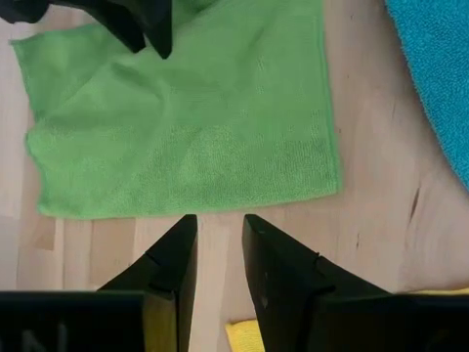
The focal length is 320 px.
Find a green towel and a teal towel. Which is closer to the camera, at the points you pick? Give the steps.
Green towel: at (191, 133), depth ≈ 29.0 cm
Teal towel: at (447, 28), depth ≈ 21.8 cm
Depths: 21.8 < 29.0
Closer: teal towel
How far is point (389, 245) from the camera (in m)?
0.25
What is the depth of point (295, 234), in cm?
27.2
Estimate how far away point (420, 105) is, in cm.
24.7
